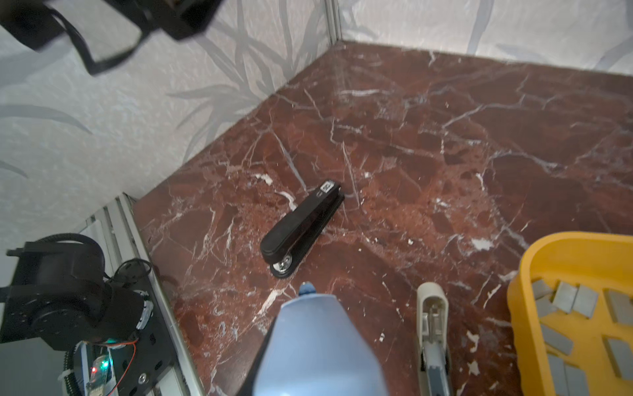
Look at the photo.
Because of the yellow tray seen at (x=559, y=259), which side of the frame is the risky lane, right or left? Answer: Right
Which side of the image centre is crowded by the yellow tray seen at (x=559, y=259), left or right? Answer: Right
